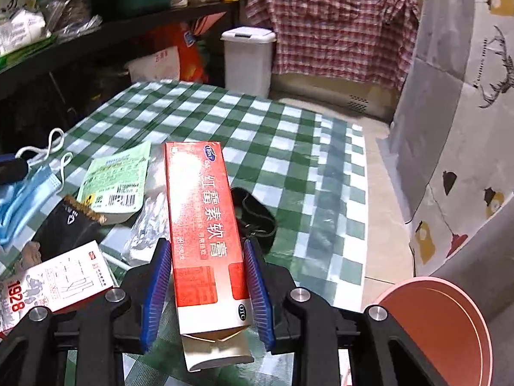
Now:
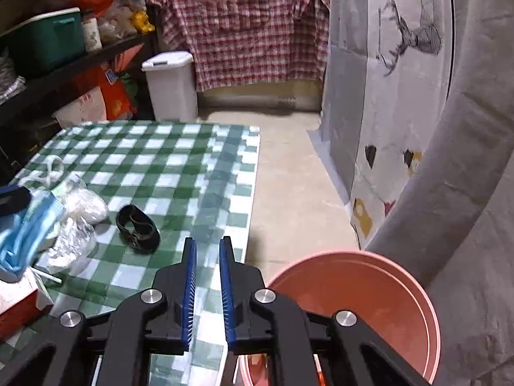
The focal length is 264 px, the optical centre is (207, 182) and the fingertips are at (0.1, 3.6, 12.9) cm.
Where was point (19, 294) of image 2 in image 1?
[83, 287]
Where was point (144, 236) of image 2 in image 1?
[266, 233]
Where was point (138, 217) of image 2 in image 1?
[253, 207]
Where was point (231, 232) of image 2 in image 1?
[349, 242]
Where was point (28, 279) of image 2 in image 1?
[98, 267]
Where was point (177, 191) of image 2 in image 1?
[288, 181]
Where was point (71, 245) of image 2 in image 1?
[160, 229]
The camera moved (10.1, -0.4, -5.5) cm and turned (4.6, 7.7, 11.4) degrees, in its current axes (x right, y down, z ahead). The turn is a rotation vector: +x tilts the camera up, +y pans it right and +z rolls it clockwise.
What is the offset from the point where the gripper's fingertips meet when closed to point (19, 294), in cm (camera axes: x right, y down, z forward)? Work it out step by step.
Same point in image 1: (83, 287)
Lens distortion: too large to triangulate
Depth ≈ 20.7 cm
Right of the camera ≈ -19.7 cm
Down from the camera ≈ 11.8 cm
From the fingertips = (right, down, depth) - fingertips = (-19.7, 11.8, 20.7) - (0.1, 3.6, 12.9) = (-19.8, 8.2, 7.8) cm
Between the fingers? no
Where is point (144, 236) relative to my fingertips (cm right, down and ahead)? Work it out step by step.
Same point in image 1: (266, 233)
Lens distortion: small
Without the rotation = (266, 233) rotated by (-4.6, -7.7, -11.4) degrees = (241, 245)
Parallax in x = 241 - 144 = 97 px
Pixels from centre = 241 - 207 = 34 px
Depth = (focal length * move right - pixels from centre * move ahead) / parallax = (264 * 10.1 - 34 * (-5.5)) / 97 = (2666.4 - (-187)) / 97 = 2853.4 / 97 = 29.4 cm
Right of the camera ≈ -7.2 cm
Down from the camera ≈ 6.3 cm
From the fingertips = (right, down, depth) - fingertips = (-7.2, 6.3, 29.4) - (0.1, 3.6, 12.9) = (-7.3, 2.7, 16.5) cm
Between the fingers? no
